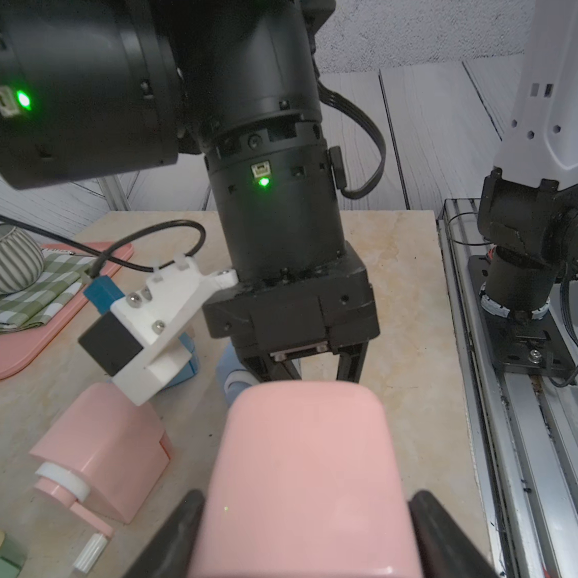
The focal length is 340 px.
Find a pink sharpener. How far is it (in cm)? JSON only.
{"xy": [105, 450], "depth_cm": 22.1}
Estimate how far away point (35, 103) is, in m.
0.101
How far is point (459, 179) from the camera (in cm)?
60.7
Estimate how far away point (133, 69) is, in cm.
11.0
